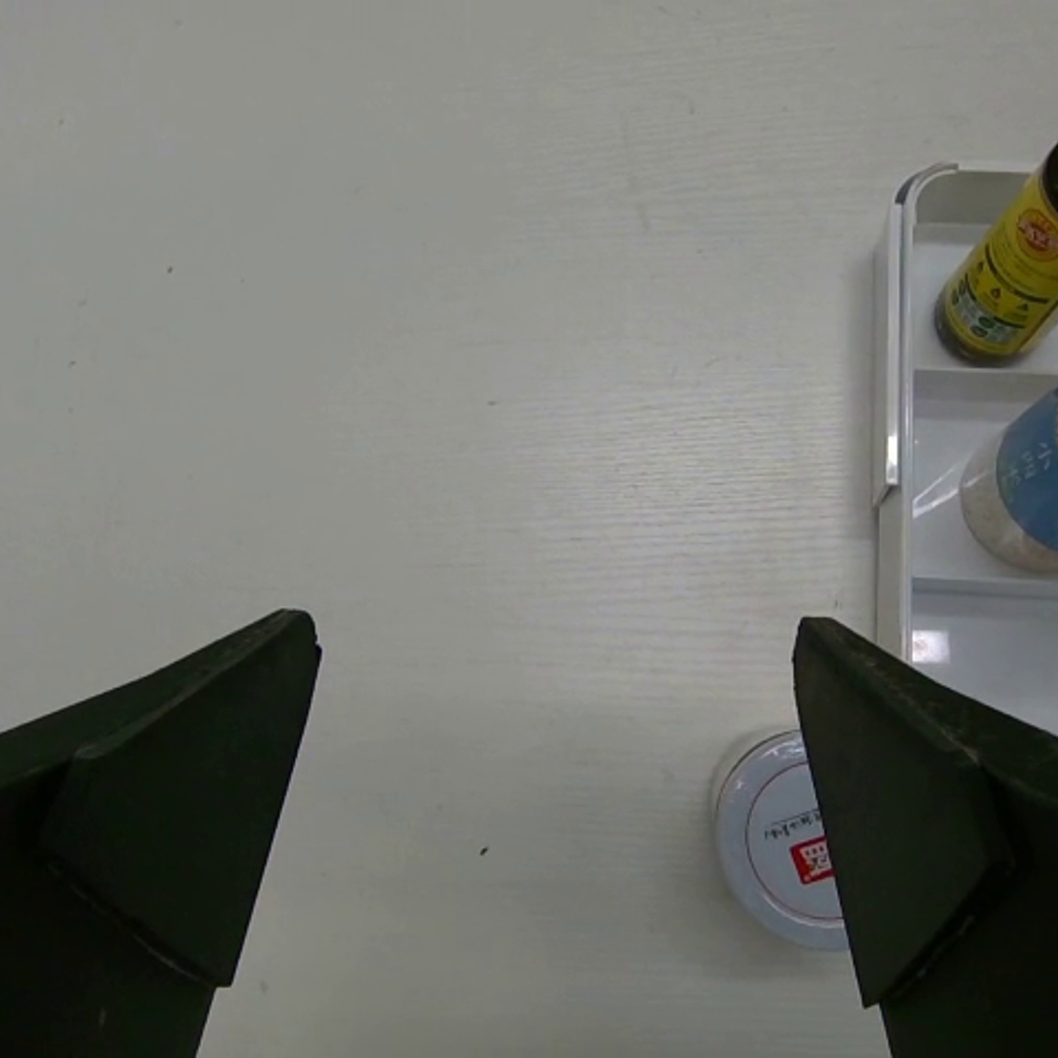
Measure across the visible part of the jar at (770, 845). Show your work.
True span ~ 5.4 cm
Opposite edges: (749, 751), (793, 940)
Span in the image = sqrt((793 - 749)**2 + (940 - 751)**2) = 194 px
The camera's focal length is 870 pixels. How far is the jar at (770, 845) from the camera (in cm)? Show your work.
Distance from the camera = focal length * true span / span in the image = 870 * 5.4 / 194 = 24.2 cm
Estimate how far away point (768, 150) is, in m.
0.400
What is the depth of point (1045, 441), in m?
0.266
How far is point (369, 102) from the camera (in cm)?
43.2
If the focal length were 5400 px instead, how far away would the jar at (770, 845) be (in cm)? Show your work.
Distance from the camera = focal length * true span / span in the image = 5400 * 5.4 / 194 = 150.3 cm
